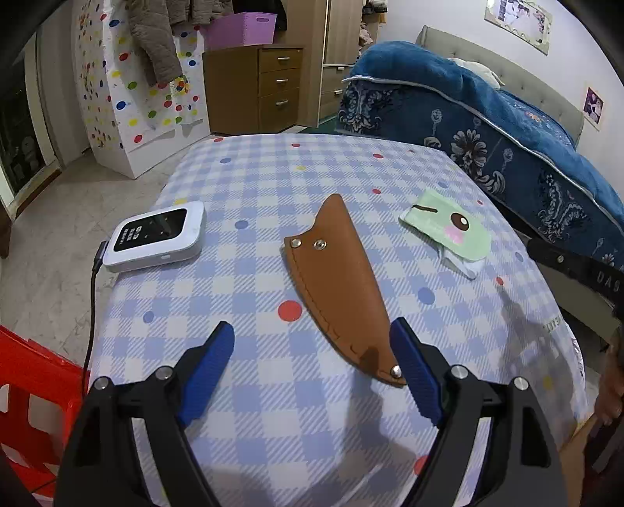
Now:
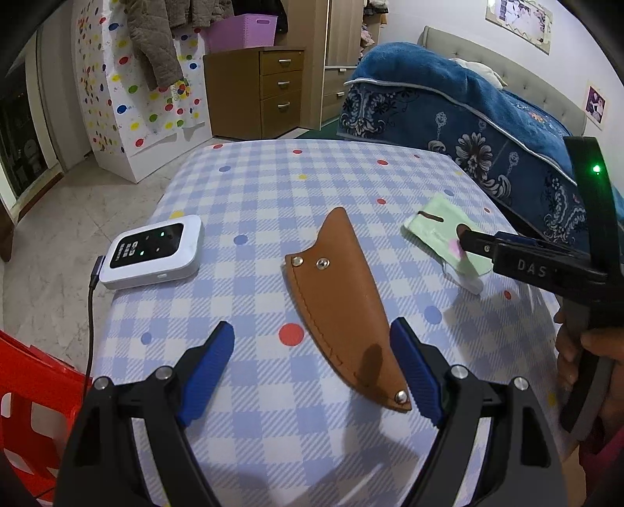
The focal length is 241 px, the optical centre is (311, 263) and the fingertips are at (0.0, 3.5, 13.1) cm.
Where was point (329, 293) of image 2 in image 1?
[326, 272]
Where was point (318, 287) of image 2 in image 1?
[316, 266]
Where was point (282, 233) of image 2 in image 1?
[282, 218]
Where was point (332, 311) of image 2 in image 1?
[329, 288]
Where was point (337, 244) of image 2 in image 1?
[334, 228]
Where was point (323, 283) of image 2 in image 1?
[321, 262]
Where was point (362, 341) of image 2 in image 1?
[358, 317]
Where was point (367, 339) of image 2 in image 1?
[362, 315]
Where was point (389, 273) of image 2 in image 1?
[383, 257]
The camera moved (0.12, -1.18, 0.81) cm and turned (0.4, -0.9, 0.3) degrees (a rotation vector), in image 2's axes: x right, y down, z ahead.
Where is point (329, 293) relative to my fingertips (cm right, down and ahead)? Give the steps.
In image 1: (326, 272)
Lens distortion: small
With the camera's turn undone = (326, 272) rotated by (-0.4, 0.9, -0.3) degrees = (330, 274)
Disparity in y = 274 − 293 = -19 px
Pixels from centre = 274 − 263 = 11 px
Depth = (focal length × move down − pixels from centre × move ahead) / disparity = (241 × (-1.18) − 11 × 0.81) / (-19) = (-284.38 − 8.91) / (-19) = -293.29 / (-19) = 15.4 cm
Right of the camera = (x − centre x) × depth / focal length = (329 − 311) × 15.4 / 241 = 1.2 cm
Down from the camera = (y − centre y) × depth / focal length = (293 − 263) × 15.4 / 241 = 1.9 cm
From the fingertips = (right, down, depth) − fingertips = (1.2, 1.9, 15.4) − (0.0, 3.5, 13.1) = (1.2, -1.6, 2.3) cm
Between the fingers? no
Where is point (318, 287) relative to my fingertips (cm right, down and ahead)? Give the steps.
In image 1: (316, 266)
Lens distortion: small
With the camera's turn undone = (316, 266) rotated by (-0.4, 0.9, -0.3) degrees = (320, 268)
Disparity in y = 268 − 287 = -19 px
Pixels from centre = 268 − 263 = 5 px
Depth = (focal length × move down − pixels from centre × move ahead) / disparity = (241 × (-1.18) − 5 × 0.81) / (-19) = (-284.38 − 4.05) / (-19) = -288.43 / (-19) = 15.2 cm
Right of the camera = (x − centre x) × depth / focal length = (318 − 311) × 15.2 / 241 = 0.4 cm
Down from the camera = (y − centre y) × depth / focal length = (287 − 263) × 15.2 / 241 = 1.5 cm
From the fingertips = (right, down, depth) − fingertips = (0.4, 1.5, 15.2) − (0.0, 3.5, 13.1) = (0.4, -2.0, 2.1) cm
Between the fingers? no
